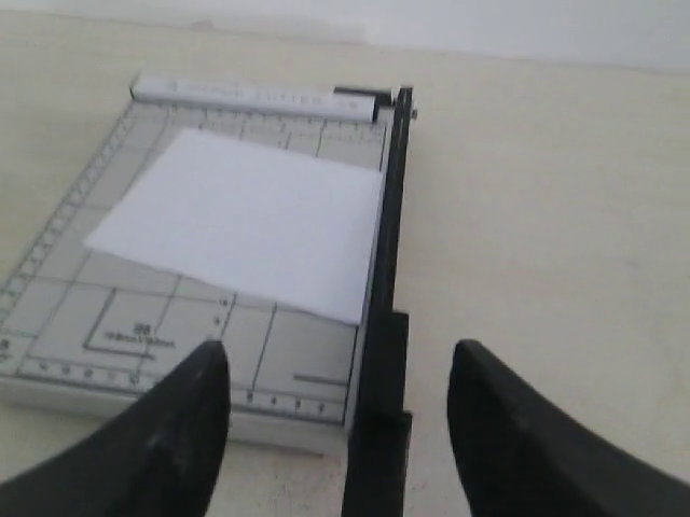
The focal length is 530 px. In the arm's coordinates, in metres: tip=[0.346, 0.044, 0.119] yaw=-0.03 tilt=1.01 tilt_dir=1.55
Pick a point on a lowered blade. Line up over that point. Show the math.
Lowered blade: at (388, 215)
Where the gripper would land: (339, 502)
Gap right in the picture ≈ 0.025 m
Gap up in the picture ≈ 0.130 m
Picture right, in the arm's axes = (cos(yaw), sin(yaw)) = (cos(-0.03), sin(-0.03)) = (1.000, -0.030)
Picture up, in the arm's axes = (-sin(yaw), cos(yaw)) = (0.030, 1.000)
Move = gap right * picture right + gap up * picture up = 0.025 * (1.000, -0.030) + 0.130 * (0.030, 1.000) = (0.029, 0.129) m
New position = tip + move = (0.346, 0.044) + (0.029, 0.129) = (0.375, 0.173) m
Distance to move = sqrt(0.029^2 + 0.129^2) = 0.132 m
Lined up to begin with (within 0.02 m)? 0.132 >= 0.02, so no
